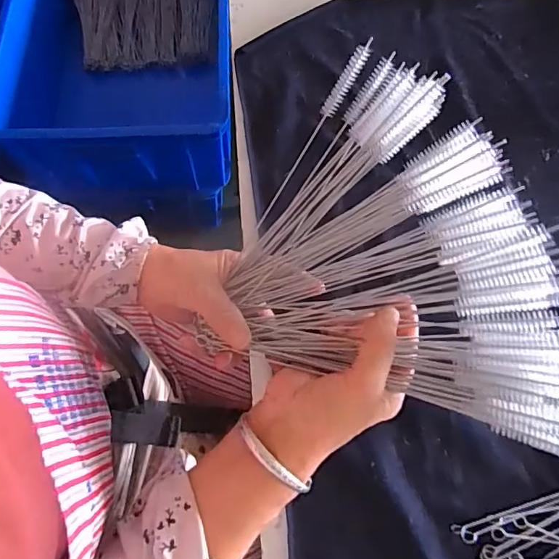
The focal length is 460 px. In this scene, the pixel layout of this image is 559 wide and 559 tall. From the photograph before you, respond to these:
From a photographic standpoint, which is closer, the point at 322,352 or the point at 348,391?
the point at 348,391

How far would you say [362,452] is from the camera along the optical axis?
1.449ft

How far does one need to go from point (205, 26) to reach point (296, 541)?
96.4 cm

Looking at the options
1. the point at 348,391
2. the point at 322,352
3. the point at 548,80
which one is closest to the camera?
the point at 348,391

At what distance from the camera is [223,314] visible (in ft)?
1.16

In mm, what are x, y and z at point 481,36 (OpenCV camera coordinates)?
(238, -295, 545)

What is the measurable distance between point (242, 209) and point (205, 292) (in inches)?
6.98

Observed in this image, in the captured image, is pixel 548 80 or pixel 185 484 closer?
pixel 185 484

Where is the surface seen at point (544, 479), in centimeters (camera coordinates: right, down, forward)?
(21.4, 15.8, 45.1)

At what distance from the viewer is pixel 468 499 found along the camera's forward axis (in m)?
0.45

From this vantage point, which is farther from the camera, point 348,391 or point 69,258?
point 69,258

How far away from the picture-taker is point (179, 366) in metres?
0.51

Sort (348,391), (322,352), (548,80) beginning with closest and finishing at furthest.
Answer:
(348,391), (322,352), (548,80)

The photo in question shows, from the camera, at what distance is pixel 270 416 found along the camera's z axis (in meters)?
0.33

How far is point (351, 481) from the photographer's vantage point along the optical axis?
0.44m

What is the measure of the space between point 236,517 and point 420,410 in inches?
7.82

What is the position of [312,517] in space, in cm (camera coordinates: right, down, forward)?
(2.2, 19.3, 43.7)

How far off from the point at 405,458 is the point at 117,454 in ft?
0.81

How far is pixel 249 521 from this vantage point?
0.32 metres

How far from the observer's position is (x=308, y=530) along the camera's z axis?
434 mm

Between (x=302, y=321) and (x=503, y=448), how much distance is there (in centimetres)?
22.2

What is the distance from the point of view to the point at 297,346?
358 mm

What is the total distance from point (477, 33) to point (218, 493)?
1.838 ft
